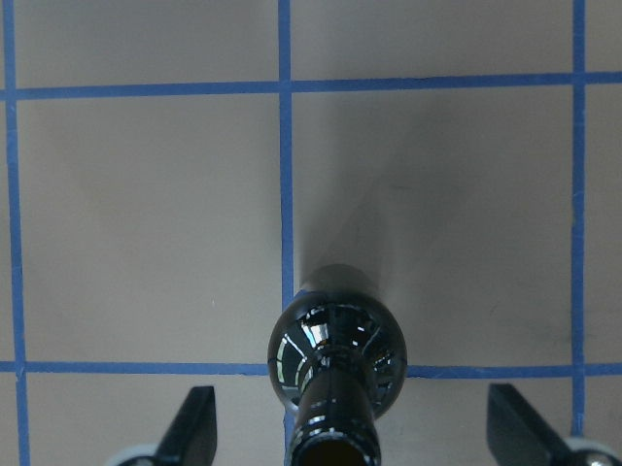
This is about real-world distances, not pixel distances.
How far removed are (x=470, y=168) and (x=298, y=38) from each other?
0.585ft

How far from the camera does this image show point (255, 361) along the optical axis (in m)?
0.39

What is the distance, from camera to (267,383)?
0.39m

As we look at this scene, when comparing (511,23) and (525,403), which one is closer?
(525,403)

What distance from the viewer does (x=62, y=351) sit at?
391mm

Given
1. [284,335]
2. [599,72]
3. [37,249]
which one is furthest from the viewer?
[37,249]

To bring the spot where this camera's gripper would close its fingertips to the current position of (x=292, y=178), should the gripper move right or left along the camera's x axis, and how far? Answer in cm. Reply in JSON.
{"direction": "left", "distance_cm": 3.1}

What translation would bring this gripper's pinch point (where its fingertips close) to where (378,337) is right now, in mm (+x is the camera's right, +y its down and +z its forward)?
(19, -8, 56)

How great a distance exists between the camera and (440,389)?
0.38m

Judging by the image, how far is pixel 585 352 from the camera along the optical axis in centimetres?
37.3

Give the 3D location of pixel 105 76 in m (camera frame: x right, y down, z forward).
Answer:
(-0.177, -0.132, 0.379)

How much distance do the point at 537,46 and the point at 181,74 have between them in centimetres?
29.4

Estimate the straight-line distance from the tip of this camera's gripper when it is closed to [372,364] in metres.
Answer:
0.05

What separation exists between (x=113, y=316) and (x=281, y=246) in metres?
0.16

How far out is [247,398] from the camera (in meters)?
0.39

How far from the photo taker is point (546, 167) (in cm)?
36.8

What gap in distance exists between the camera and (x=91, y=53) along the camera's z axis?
379mm

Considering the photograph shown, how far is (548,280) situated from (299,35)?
289 millimetres

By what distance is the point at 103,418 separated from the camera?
39.2 centimetres

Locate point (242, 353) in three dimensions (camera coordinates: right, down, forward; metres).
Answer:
(-0.062, 0.104, 0.385)

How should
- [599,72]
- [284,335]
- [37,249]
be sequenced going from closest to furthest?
[284,335] → [599,72] → [37,249]

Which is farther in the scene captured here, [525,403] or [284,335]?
[284,335]

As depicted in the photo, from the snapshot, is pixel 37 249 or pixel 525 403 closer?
pixel 525 403

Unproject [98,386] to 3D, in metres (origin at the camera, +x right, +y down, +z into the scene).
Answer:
(-0.189, 0.135, 0.391)

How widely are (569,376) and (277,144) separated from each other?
31.1 centimetres

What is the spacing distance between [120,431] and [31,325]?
0.12 meters

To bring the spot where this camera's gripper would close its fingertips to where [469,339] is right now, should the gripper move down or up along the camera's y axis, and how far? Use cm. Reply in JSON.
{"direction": "down", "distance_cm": 3.1}
